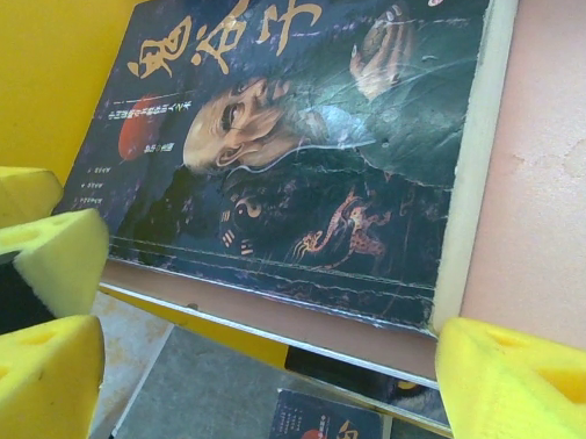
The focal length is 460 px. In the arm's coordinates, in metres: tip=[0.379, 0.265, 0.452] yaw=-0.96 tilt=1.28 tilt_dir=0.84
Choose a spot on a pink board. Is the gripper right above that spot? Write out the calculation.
Pink board: pixel (580, 182)
Going straight down, the gripper lands at: (343, 376)
Gap right in the picture ≈ 0.066 m
Gap up in the picture ≈ 0.027 m
Picture right, in the arm's axes = (cos(yaw), sin(yaw)) = (cos(-0.96), sin(-0.96)) = (0.574, -0.819)
Picture up, in the arm's axes = (-sin(yaw), cos(yaw)) = (0.819, 0.574)
Move = gap right * picture right + gap up * picture up = 0.066 * (0.574, -0.819) + 0.027 * (0.819, 0.574) = (0.060, -0.039) m
Goal = tip + move = (0.379, 0.265) + (0.060, -0.039) = (0.439, 0.226) m
Distance to move = sqrt(0.060^2 + (-0.039)^2) = 0.072 m
Lined up (within 0.02 m)? 0.072 >= 0.02, so no
